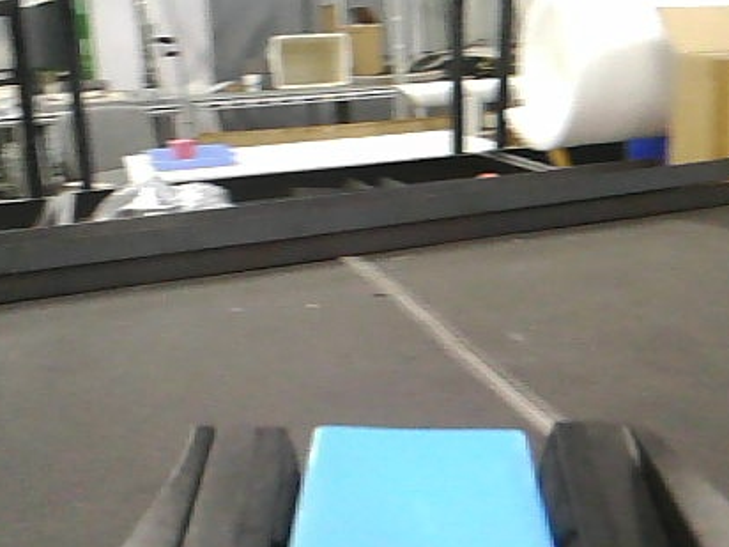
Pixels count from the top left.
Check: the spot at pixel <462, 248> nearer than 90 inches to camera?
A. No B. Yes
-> B
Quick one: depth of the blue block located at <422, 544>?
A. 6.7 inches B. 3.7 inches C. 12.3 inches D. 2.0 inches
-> B
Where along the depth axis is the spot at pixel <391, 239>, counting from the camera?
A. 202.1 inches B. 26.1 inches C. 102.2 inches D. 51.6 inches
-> D
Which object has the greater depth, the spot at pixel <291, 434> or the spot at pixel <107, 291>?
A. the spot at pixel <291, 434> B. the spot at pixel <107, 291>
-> B
